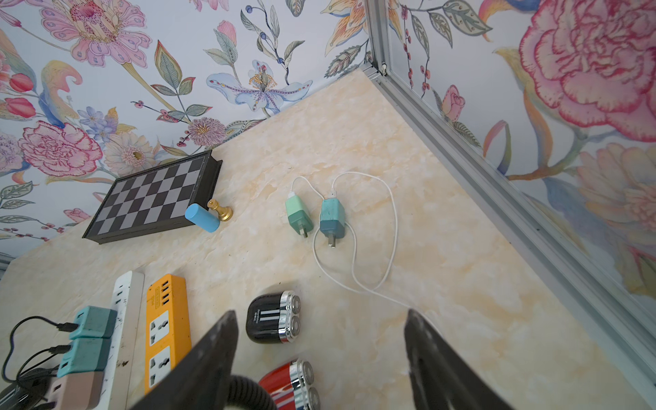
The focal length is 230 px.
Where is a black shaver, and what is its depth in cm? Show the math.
Pixel: (272, 323)
Edges: (246, 317), (299, 317)
Span in the image = 299 − 246 = 53 px
Actual span ≈ 7.1 cm
Depth = focal length × actual span ÷ span in the image = 230 × 7.1 ÷ 53 = 30.8 cm
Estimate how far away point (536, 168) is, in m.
0.303
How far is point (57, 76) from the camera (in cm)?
43.4
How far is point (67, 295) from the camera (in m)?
0.505
